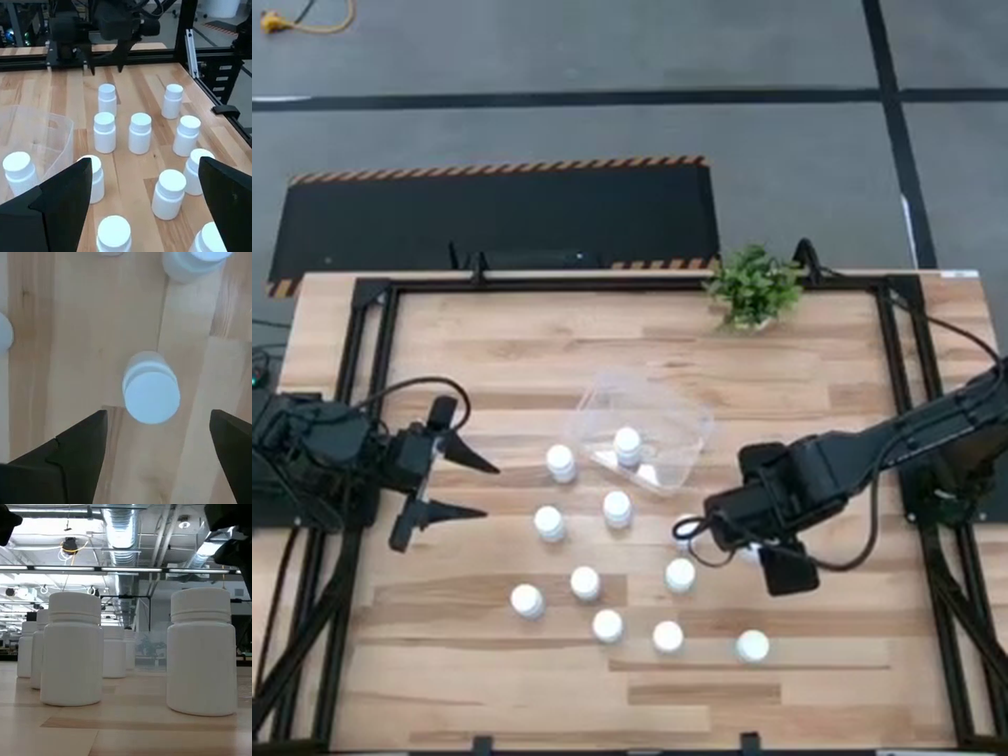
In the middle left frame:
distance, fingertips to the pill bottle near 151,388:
4 centimetres.
